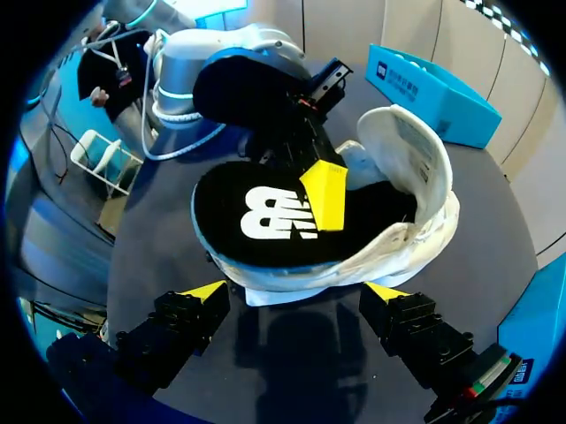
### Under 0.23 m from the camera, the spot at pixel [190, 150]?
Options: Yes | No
No

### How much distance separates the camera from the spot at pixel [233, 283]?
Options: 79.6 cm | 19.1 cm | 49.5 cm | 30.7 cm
19.1 cm

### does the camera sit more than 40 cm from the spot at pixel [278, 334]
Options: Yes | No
No

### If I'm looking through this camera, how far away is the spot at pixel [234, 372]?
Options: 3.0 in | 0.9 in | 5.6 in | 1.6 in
5.6 in

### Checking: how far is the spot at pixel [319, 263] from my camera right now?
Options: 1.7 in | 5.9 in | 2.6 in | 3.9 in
3.9 in

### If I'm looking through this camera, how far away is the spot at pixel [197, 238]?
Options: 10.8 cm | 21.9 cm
21.9 cm

